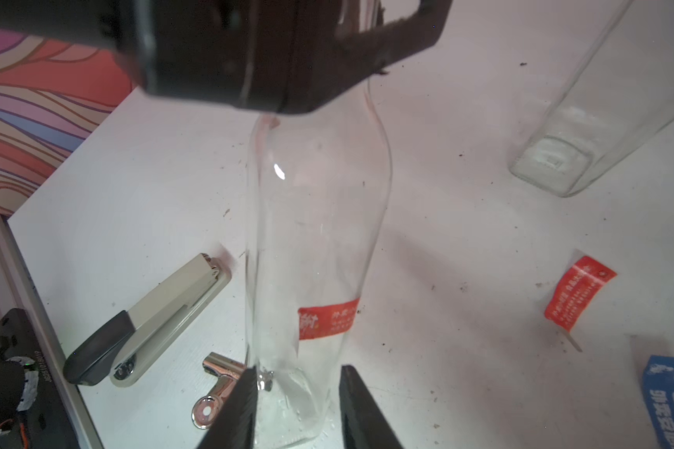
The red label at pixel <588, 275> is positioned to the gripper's right.
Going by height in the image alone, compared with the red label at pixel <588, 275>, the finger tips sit lower.
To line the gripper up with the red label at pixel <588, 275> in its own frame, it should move 217 mm right and 28 mm down.
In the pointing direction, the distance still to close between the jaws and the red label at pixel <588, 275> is 102 mm.
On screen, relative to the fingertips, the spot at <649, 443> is lower.
